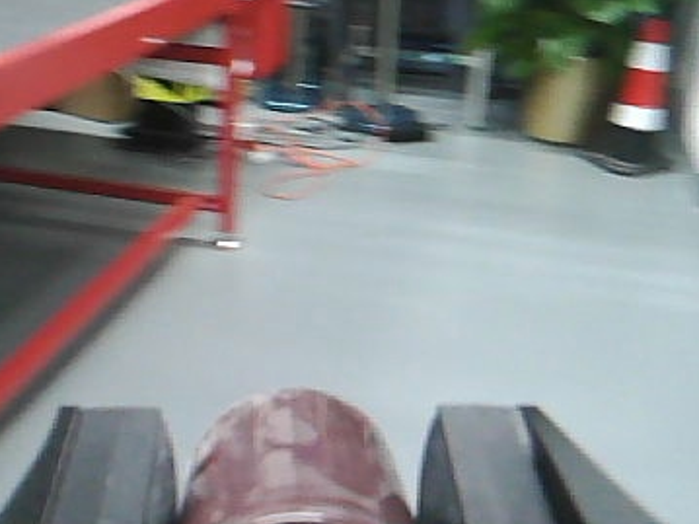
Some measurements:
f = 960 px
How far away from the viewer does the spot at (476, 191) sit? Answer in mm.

Roughly 2954mm.

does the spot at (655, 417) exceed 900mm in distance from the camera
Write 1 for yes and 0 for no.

1

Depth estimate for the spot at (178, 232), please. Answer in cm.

Roughly 261.9cm.

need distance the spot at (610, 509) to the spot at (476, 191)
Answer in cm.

Roughly 289.0cm.

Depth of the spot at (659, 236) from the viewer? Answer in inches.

Roughly 106.6in.

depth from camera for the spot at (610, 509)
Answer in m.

Roughly 0.096m.

